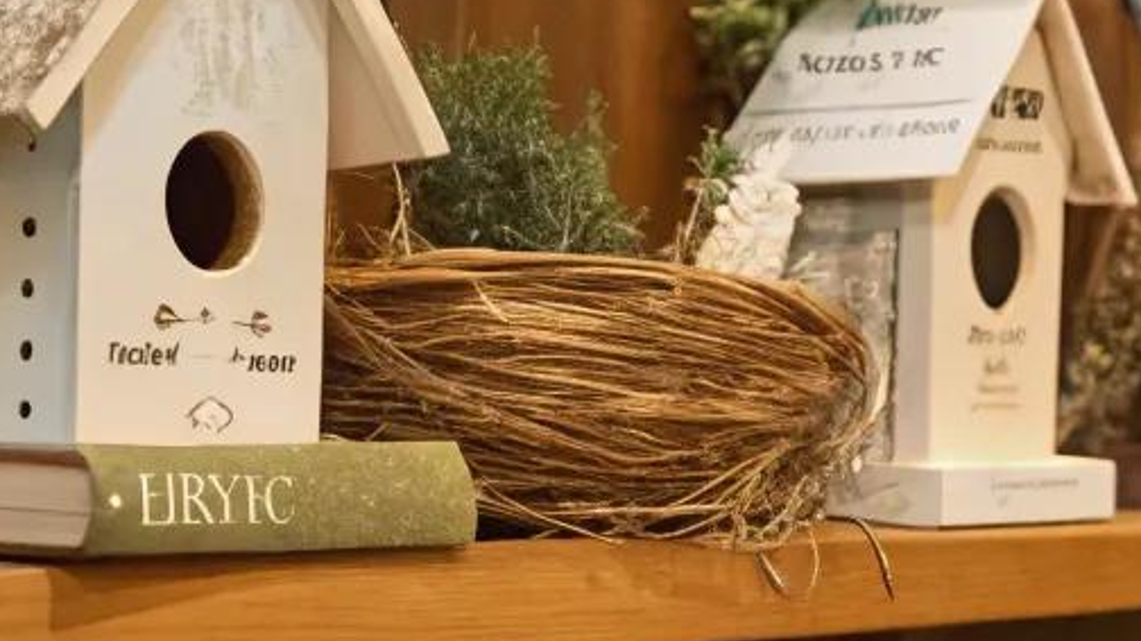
Q: how far is it the white birdhouse @ (125, 130) to the dried grass bundle @ (607, 388)
Round it.
A: 0.2m.
